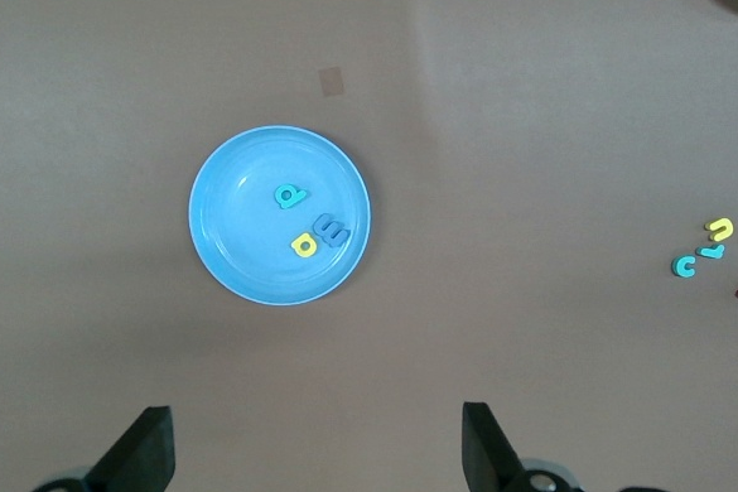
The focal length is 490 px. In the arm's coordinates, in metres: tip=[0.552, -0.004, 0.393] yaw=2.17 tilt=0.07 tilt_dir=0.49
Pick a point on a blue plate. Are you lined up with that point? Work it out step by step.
Blue plate: at (278, 184)
Where the gripper would land: (344, 229)
Error right in the image ≈ -0.074 m
Error up in the image ≈ 0.051 m
Image right, in the arm's axes = (cos(yaw), sin(yaw)) = (cos(2.17), sin(2.17)) = (-0.564, 0.826)
Image up, in the arm's axes = (-sin(yaw), cos(yaw)) = (-0.826, -0.564)
Move = error right × image right + error up × image up = -0.074 × (-0.564, 0.826) + 0.051 × (-0.826, -0.564) = (0.000, -0.090) m
New position = tip + move = (0.552, -0.004) + (0.000, -0.090) = (0.552, -0.094) m
Distance to move = √(0.000² + (-0.090)²) = 0.090 m
Lined up (within 0.02 m)? 0.090 ≥ 0.02, so no
